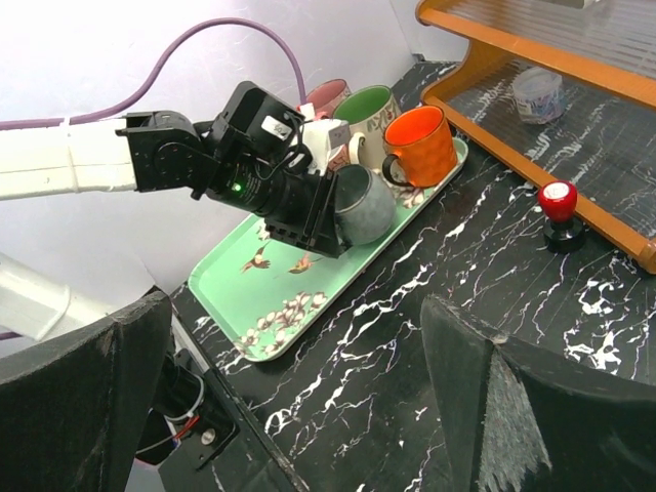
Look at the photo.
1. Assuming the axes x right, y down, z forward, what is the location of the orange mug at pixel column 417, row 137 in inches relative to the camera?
(5.6, -6.3, 24.8)
